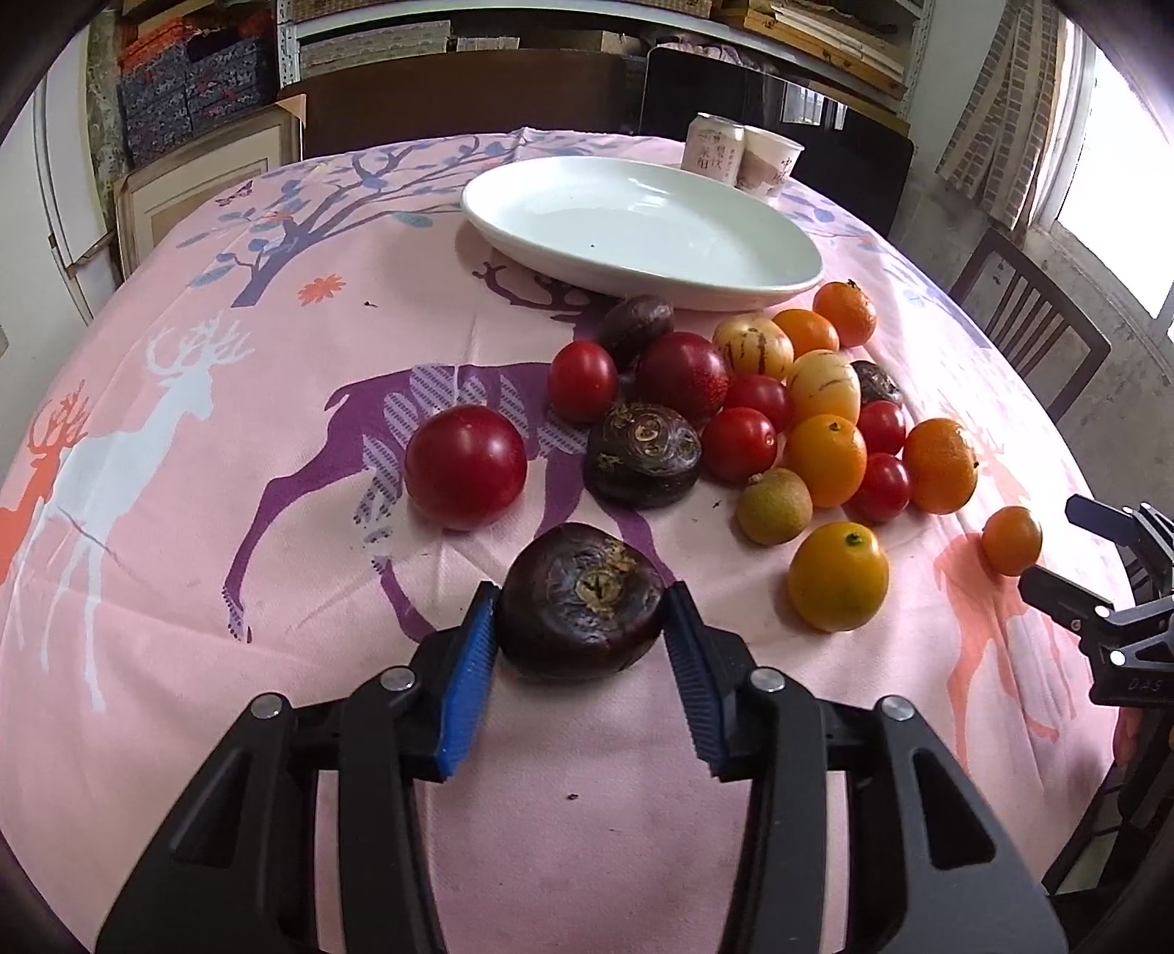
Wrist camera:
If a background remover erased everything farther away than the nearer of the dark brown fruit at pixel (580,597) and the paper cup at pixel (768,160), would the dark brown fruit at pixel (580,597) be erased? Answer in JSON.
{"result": "no"}
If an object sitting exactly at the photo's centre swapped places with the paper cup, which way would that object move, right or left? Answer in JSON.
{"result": "right"}
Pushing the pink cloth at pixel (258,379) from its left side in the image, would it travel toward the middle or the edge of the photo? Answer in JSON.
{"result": "the middle"}
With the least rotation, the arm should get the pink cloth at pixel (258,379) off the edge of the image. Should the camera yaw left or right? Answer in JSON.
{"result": "right"}
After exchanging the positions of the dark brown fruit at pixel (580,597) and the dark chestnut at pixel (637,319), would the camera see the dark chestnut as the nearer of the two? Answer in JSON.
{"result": "yes"}
